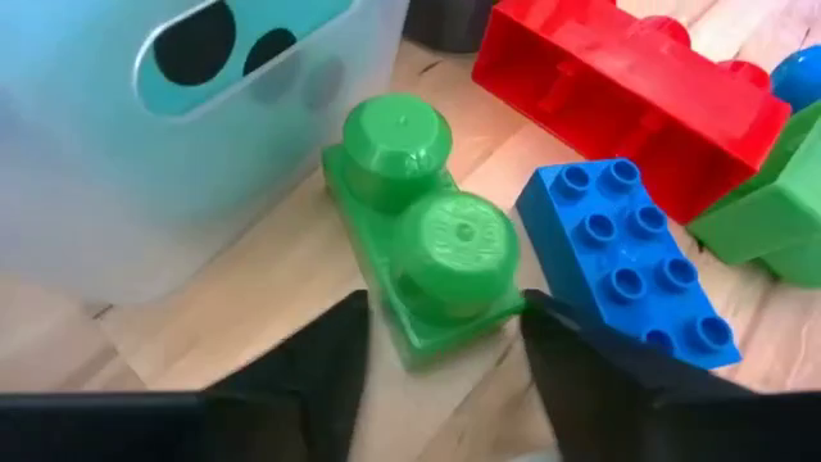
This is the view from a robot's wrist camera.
If the goal is to get the teal-die bin at pixel (194, 117) nearer the photo's vertical midline, should I tap its left or right side? Answer in JSON. -> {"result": "left"}
Suppose a robot must pull the red brick at pixel (642, 90), not push it, so it ends up further off-centre in the image. Which side of the red brick at pixel (642, 90) should the gripper hold, left or right? Answer in JSON. -> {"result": "right"}
If I'm looking into the lens and want the green two-stud brick at pixel (423, 250) moved next to the blue brick at pixel (629, 262), do I move it to my right or left? Answer in JSON. -> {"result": "left"}
If this photo were mirrored by mistake, on which side of the green two-stud brick at pixel (423, 250) would the red brick at pixel (642, 90) appear, right or left? Answer in JSON. -> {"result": "left"}
Pushed sideways the long way to the frame's border, which border does the blue brick at pixel (629, 262) hit, right or left? Answer in JSON. -> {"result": "left"}
A puck slides from the teal-die bin at pixel (194, 117) horizontally toward the right border of the image. Will it go over the image's central vertical line? Answer in JSON. -> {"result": "yes"}
